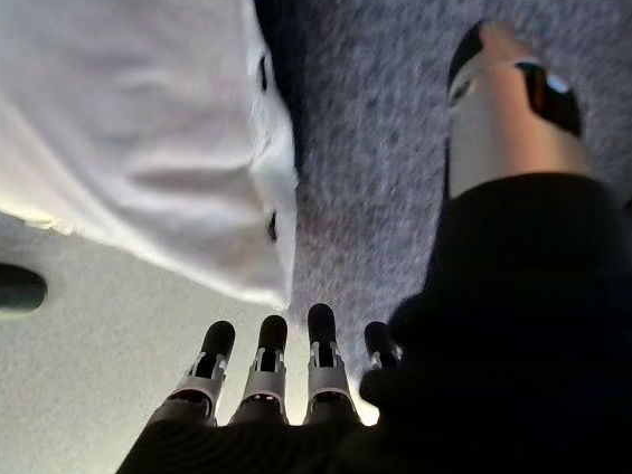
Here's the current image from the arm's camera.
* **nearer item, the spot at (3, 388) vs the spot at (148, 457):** The spot at (148, 457).
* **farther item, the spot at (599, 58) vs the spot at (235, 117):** The spot at (599, 58).
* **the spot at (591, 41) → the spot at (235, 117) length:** 22.5 centimeters.
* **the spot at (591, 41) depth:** 22.2 centimeters.
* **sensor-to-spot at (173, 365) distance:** 50.0 centimeters.
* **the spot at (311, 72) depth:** 18.6 centimeters.
